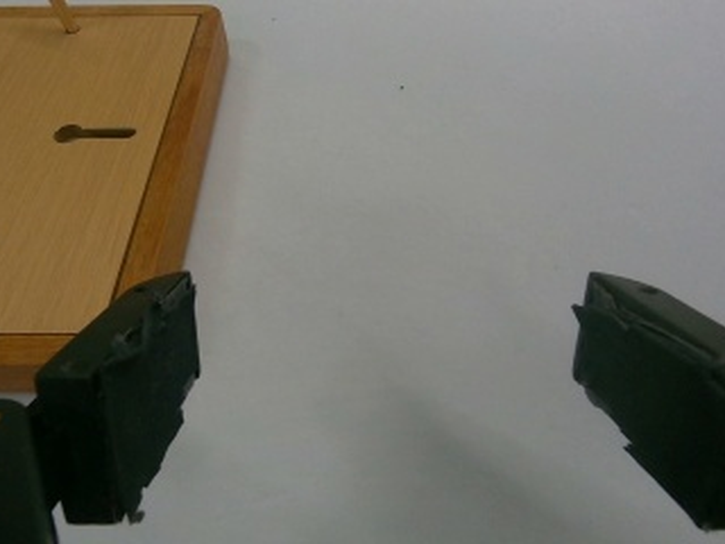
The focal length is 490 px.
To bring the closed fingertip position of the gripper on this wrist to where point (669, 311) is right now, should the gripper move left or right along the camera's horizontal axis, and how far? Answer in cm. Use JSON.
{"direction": "right", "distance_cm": 4.3}

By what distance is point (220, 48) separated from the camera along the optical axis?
0.21 metres

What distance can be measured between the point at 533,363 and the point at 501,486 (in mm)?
37

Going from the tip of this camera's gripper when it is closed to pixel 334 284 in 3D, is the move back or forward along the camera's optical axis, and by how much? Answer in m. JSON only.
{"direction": "forward", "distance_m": 0.048}

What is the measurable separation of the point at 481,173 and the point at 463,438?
0.10 meters

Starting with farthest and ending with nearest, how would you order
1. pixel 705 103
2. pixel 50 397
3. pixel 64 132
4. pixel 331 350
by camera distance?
pixel 705 103
pixel 64 132
pixel 331 350
pixel 50 397

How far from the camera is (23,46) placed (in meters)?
0.20

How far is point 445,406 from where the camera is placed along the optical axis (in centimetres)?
13.9

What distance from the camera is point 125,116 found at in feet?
0.56

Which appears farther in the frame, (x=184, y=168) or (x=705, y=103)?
(x=705, y=103)

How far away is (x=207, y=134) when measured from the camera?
0.19 meters

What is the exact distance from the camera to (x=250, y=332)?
150mm

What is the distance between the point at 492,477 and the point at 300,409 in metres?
0.05

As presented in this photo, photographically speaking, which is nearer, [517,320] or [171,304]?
[171,304]

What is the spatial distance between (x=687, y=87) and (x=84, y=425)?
267 mm

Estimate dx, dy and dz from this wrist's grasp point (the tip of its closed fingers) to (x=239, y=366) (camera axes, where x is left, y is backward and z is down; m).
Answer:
(0.041, -0.031, 0.021)

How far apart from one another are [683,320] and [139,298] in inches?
3.34

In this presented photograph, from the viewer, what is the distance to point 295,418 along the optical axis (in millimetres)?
135

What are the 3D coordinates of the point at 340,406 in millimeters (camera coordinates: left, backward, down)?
(6, -138, 38)

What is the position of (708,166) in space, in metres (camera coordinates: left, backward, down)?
(-0.136, -0.198, -0.042)

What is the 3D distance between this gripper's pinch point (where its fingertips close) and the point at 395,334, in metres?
0.04

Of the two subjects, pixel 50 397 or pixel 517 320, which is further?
pixel 517 320

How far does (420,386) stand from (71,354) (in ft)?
0.32

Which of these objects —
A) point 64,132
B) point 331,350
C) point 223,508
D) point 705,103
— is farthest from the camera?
point 705,103

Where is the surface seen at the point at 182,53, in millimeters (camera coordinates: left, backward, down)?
(73, -195, -88)

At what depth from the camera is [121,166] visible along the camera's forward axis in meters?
0.16

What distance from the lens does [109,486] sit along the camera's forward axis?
6.3 cm
